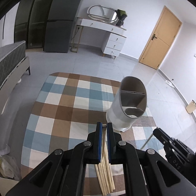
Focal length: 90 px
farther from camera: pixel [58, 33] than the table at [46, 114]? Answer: Yes.
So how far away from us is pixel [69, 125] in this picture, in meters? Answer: 0.307 meters.
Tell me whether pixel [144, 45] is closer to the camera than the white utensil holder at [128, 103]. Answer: No.
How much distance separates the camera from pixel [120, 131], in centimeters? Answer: 34.0 centimeters.
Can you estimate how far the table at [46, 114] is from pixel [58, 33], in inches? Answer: 61.6 inches.
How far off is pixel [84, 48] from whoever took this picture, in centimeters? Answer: 191.9 centimeters.
